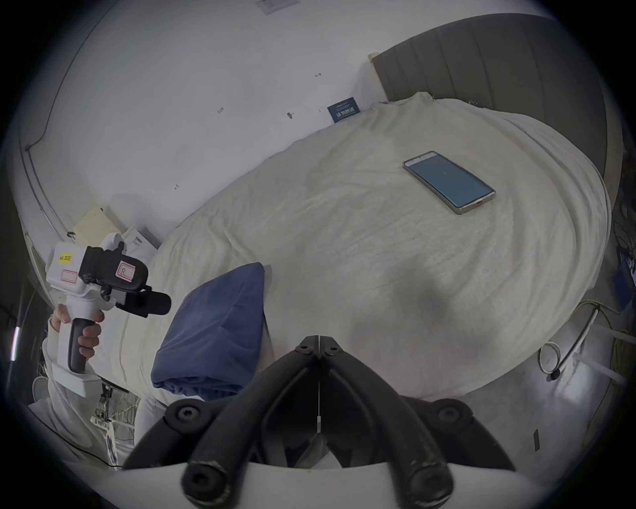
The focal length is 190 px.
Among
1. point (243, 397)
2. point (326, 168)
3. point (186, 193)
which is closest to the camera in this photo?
point (243, 397)

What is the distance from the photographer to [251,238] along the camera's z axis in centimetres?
38.6

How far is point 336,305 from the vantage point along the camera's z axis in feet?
0.646

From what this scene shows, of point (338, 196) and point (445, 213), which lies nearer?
point (445, 213)

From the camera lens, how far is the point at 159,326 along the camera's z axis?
0.358 metres

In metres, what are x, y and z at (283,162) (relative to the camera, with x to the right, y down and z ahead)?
(-0.145, -0.389, 0.724)

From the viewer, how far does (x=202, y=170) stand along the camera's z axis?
42.20 inches

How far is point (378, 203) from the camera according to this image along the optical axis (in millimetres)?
269

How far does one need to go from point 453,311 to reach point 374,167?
0.978 feet

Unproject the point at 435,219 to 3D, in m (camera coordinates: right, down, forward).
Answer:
(0.146, -0.044, 0.204)

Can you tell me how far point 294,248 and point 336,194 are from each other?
5.08 inches

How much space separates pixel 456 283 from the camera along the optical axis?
0.146 meters

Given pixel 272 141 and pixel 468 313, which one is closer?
pixel 468 313

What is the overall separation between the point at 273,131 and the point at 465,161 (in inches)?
42.99

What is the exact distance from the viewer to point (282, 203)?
0.417 m

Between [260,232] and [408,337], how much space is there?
0.335 meters

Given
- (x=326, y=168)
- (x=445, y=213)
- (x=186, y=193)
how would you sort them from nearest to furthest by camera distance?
(x=445, y=213)
(x=326, y=168)
(x=186, y=193)

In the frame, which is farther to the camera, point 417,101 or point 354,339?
point 417,101

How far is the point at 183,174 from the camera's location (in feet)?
3.476

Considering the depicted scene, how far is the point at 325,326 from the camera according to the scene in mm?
186

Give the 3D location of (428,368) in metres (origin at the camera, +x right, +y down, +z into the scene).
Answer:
(0.089, 0.092, 0.117)

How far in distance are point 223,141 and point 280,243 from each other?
3.614 feet

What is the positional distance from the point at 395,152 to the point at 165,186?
1578 millimetres
